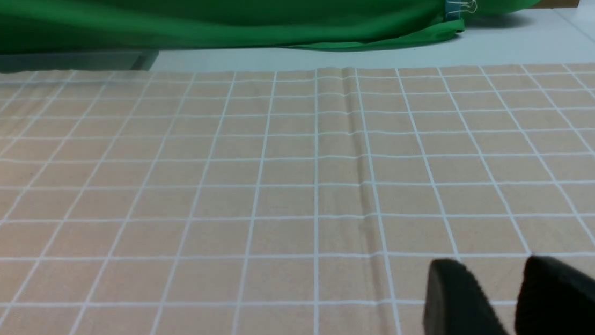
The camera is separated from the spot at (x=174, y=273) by 31.3 centimetres.
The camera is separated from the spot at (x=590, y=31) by 57.9 centimetres.
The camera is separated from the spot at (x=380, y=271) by 29.9 centimetres.
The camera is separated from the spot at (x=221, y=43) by 61.6 centimetres.
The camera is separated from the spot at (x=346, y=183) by 37.5 centimetres.
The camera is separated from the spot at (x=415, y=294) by 28.3 centimetres.
